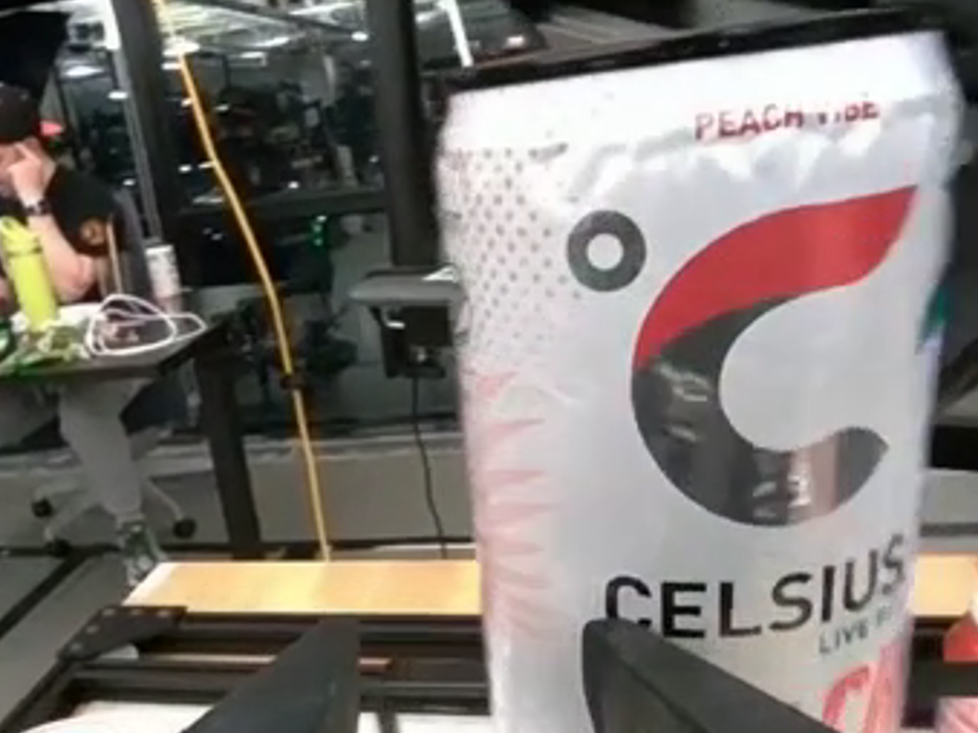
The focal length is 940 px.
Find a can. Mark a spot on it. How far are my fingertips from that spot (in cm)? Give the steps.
Where the fingertips would meet: at (478, 654), depth ≈ 11.0 cm
Can: at (693, 180), depth ≈ 9.3 cm
Ahead = object depth − fingertip depth = 9.3 − 11.0 = -1.7 cm
Right of the fingertips ≈ 2.0 cm
Down from the fingertips ≈ -5.0 cm
Total distance = √(ahead² + right² + down²) = √((-1.7)² + 2.0² + (-5.0)²) = 5.6 cm
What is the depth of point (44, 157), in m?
2.585
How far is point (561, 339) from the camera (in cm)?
10.3
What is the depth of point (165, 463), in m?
3.163
